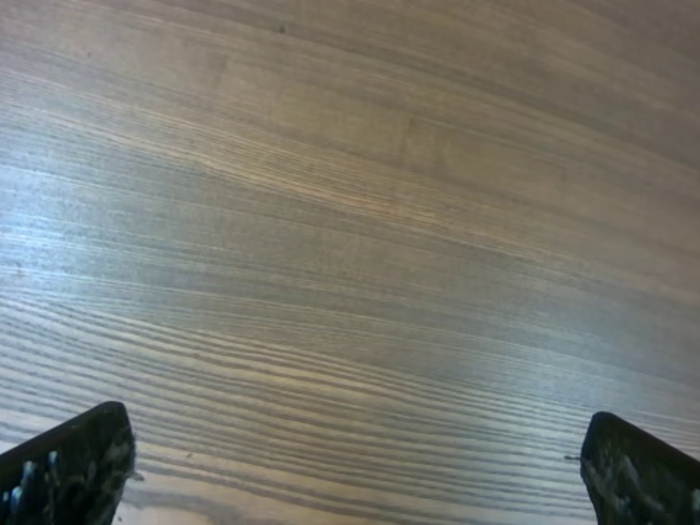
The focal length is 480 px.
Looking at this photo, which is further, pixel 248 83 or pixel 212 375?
pixel 248 83

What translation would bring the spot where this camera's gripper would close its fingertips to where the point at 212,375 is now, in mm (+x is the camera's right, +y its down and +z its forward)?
(-105, 50, 260)

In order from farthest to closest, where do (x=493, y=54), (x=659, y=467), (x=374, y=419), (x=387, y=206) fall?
(x=493, y=54) → (x=387, y=206) → (x=374, y=419) → (x=659, y=467)

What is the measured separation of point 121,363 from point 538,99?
44.0 cm

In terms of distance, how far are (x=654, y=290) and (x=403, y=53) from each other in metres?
0.344

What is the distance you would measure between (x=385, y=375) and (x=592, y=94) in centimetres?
36.3

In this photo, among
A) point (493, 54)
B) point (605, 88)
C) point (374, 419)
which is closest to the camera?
point (374, 419)

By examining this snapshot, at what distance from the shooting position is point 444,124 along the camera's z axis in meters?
0.434

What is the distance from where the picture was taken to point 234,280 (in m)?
0.368

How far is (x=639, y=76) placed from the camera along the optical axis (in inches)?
19.82

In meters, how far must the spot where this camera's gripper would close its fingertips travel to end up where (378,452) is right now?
0.308

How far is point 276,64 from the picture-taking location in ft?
1.315

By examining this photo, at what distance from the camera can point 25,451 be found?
71mm

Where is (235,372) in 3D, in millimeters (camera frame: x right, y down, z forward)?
(-86, 83, 360)

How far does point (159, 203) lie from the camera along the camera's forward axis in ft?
1.189

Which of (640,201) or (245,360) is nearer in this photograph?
(245,360)

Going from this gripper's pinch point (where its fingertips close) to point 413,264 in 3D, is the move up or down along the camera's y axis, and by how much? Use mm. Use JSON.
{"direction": "up", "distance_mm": 32}

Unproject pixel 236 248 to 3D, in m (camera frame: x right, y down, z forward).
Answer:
(-0.088, -0.011, 0.372)

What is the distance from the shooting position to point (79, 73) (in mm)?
361

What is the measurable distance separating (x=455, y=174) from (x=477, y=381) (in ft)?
0.610

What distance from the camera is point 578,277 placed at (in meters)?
0.449

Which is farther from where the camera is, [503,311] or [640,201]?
[640,201]

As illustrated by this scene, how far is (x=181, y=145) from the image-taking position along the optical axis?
37.2 cm

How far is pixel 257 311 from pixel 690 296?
44.3cm

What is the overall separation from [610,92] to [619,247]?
0.166 m

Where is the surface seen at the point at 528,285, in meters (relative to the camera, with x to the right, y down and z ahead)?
(0.166, 0.021, 0.434)

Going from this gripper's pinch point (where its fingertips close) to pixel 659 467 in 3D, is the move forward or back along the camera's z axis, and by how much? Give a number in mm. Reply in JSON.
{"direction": "back", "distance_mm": 24}
